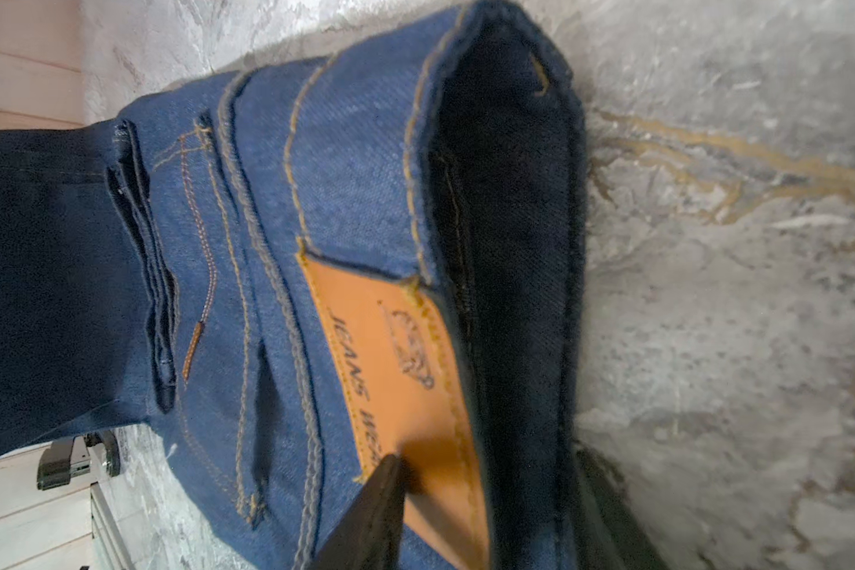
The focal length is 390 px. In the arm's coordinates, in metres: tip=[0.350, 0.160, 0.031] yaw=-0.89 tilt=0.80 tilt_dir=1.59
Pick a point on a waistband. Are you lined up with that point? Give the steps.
Waistband: at (364, 164)
Spot straight below the gripper: (481, 474)
Offset right in the picture ≈ -0.005 m
Offset up in the picture ≈ 0.067 m
Picture right, in the arm's axes = (cos(yaw), sin(yaw)) = (cos(-0.89), sin(-0.89)) = (0.629, -0.777)
Picture up, in the arm's axes = (-sin(yaw), cos(yaw)) = (0.777, 0.629)
Move = offset right × picture right + offset up × picture up = -0.005 × (0.629, -0.777) + 0.067 × (0.777, 0.629) = (0.049, 0.046) m
Goal = tip + move = (0.350, 0.160) + (0.049, 0.046) = (0.399, 0.206) m
Length of the move = √(0.049² + 0.046²) = 0.067 m
Lined up (within 0.02 m)? 0.067 ≥ 0.02, so no
